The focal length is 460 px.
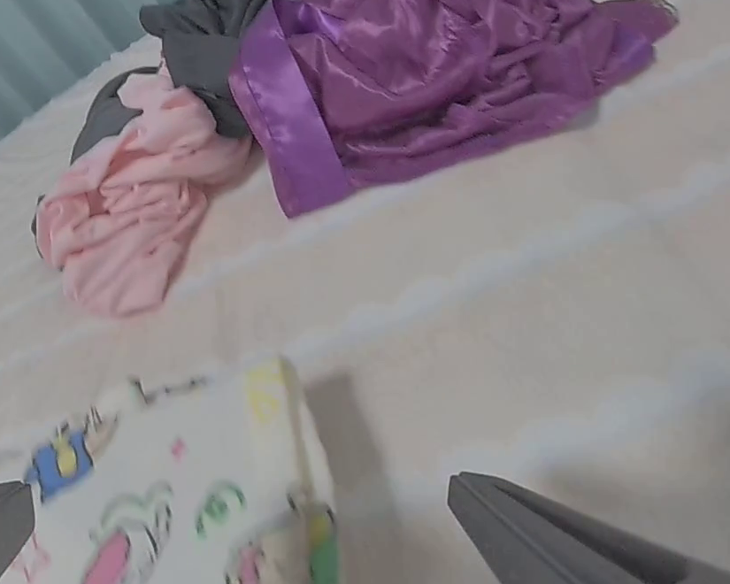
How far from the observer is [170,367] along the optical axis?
0.238 metres

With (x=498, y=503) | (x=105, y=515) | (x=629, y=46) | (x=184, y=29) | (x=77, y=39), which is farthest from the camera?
(x=77, y=39)

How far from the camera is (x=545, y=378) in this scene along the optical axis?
17.1 cm

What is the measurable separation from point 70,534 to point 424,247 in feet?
0.673

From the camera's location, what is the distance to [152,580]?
0.431 ft

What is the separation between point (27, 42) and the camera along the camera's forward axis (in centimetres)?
106.2

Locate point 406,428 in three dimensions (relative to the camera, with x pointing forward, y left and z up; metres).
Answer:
(0.176, -0.017, -0.052)

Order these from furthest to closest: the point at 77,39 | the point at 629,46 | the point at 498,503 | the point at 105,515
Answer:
the point at 77,39 → the point at 629,46 → the point at 105,515 → the point at 498,503

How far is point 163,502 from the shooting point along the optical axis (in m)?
0.148

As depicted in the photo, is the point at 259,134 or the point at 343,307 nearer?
the point at 343,307

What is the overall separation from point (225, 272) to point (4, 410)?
0.659 feet

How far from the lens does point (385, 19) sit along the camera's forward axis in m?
0.256

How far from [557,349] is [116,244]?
10.28 inches

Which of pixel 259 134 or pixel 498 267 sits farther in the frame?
pixel 259 134

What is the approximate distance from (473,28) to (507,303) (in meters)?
0.168

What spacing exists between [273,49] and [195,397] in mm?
214

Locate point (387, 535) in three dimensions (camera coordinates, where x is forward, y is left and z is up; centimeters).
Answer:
(15.3, -1.1, -8.4)

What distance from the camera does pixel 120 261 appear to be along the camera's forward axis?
10.68 inches

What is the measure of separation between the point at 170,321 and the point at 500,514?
0.229m

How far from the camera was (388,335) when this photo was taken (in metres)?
0.206

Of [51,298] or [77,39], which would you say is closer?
[51,298]

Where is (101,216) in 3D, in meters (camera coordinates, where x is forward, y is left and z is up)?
(0.282, 0.182, 0.053)

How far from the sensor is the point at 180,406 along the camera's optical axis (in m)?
0.168
